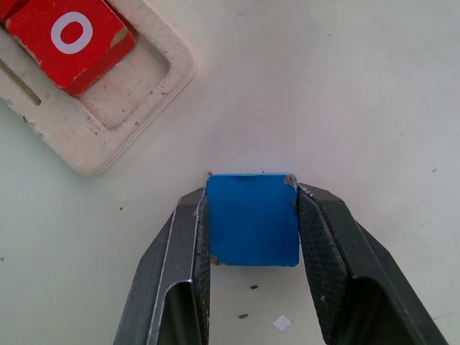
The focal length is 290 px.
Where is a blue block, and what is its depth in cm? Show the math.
Pixel: (253, 208)
Opposite edges: (252, 175), (253, 265)
Apparent size = √((253 - 252)² + (265 - 175)²) = 90 px
True size ≈ 3.0 cm
Depth = focal length × true size / apparent size = 290 × 3.0 / 90 = 9.7 cm
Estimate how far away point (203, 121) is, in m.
0.104
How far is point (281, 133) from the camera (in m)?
0.103
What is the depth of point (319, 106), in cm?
10.2
